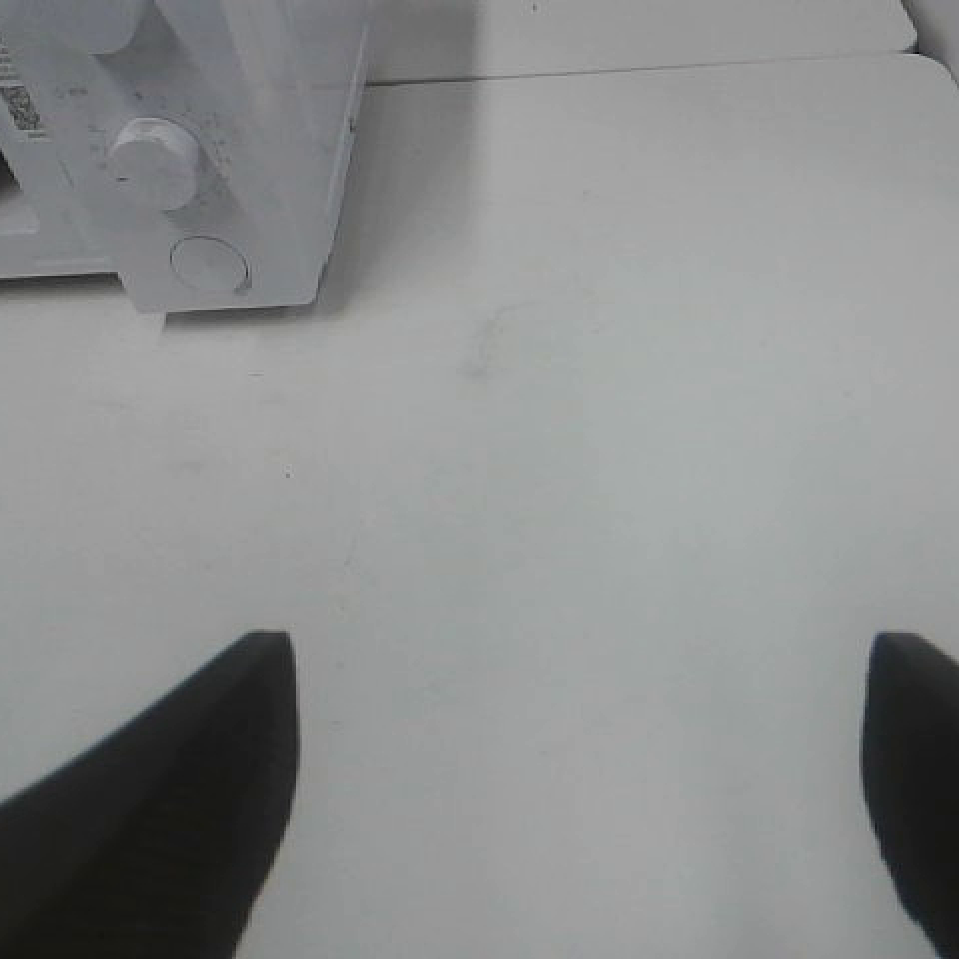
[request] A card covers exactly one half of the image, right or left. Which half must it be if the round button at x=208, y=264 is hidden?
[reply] left
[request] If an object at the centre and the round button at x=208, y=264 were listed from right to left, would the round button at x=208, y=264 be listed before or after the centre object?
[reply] after
